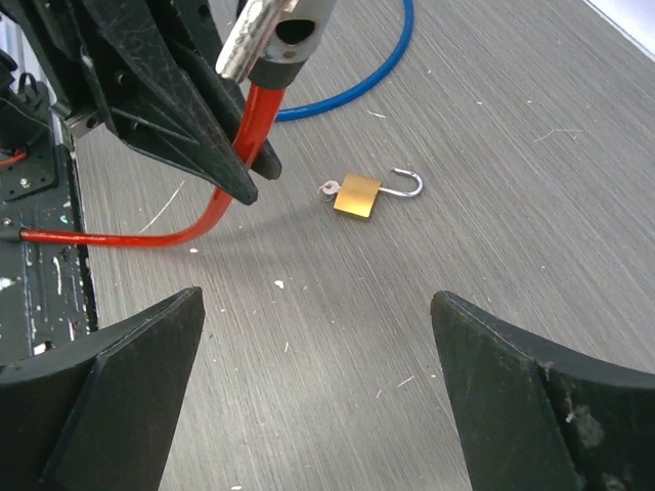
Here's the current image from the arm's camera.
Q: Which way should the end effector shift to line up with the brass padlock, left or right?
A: Right.
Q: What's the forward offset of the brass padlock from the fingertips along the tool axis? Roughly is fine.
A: 237 mm.
